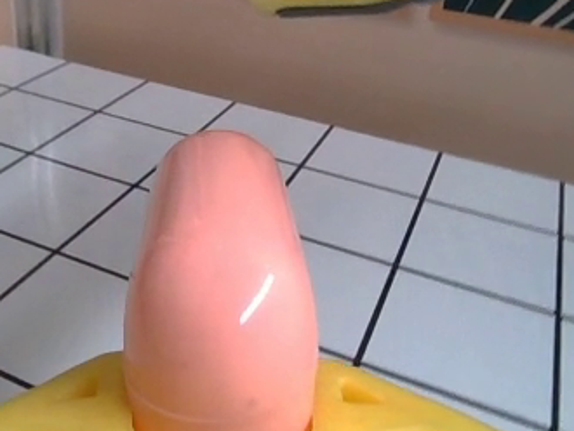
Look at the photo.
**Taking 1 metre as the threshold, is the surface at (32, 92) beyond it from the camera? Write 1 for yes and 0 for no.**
0

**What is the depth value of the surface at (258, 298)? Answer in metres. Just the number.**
0.070

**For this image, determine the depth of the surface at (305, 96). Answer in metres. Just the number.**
0.716

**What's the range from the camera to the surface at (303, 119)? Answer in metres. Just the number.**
0.728

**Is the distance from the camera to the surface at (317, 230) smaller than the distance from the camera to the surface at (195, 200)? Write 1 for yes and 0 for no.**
0

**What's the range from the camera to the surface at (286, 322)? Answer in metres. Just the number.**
0.071

